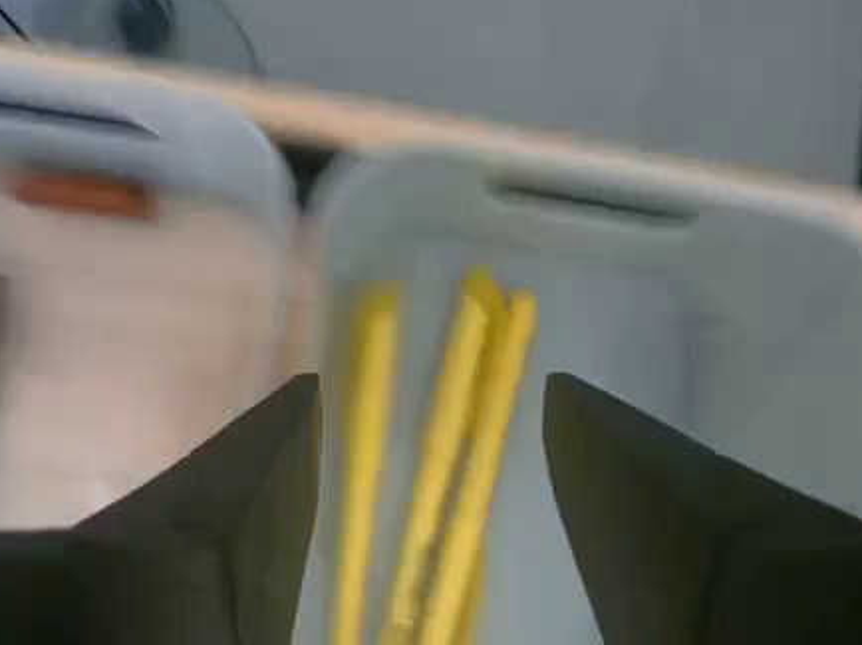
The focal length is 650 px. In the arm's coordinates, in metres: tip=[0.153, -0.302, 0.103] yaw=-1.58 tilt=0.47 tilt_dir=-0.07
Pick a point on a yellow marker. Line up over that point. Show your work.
Yellow marker: pixel (366, 419)
Going straight down, the gripper lands at: (398, 382)
Offset right in the picture ≈ -0.010 m
Offset up in the picture ≈ -0.012 m
Picture right, in the arm's axes = (cos(yaw), sin(yaw)) = (cos(-1.58), sin(-1.58)) = (-0.009, -1.000)
Picture up, in the arm's axes = (-sin(yaw), cos(yaw)) = (1.000, -0.009)
Move = offset right · picture right + offset up · picture up = -0.010 · (-0.009, -1.000) + (-0.012) · (1.000, -0.009) = (-0.012, 0.010) m
New position = tip + move = (0.153, -0.302) + (-0.012, 0.010) = (0.141, -0.292) m
Distance to move = √((-0.012)² + 0.010²) = 0.016 m
Lined up to begin with (within 0.02 m)? 0.016 < 0.02, so yes
